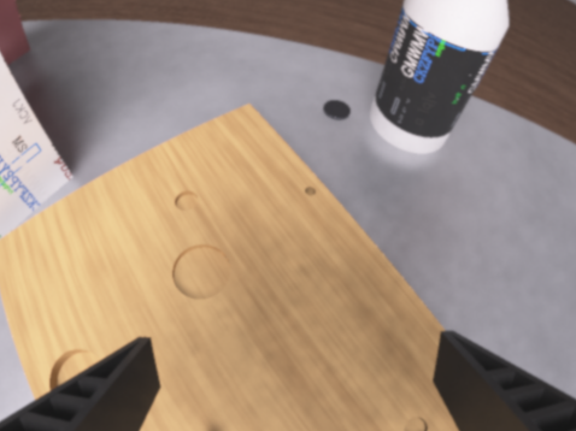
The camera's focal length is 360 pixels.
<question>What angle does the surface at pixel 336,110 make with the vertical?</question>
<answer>Approximately 89°</answer>
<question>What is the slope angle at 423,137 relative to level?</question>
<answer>Approximately 89°</answer>
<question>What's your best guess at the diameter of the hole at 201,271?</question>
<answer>Approximately 3cm</answer>
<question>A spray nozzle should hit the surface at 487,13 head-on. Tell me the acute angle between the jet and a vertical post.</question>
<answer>Approximately 62°</answer>
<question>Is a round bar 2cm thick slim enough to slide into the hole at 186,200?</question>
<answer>No</answer>
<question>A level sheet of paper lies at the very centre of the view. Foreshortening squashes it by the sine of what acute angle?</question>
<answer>Approximately 59°</answer>
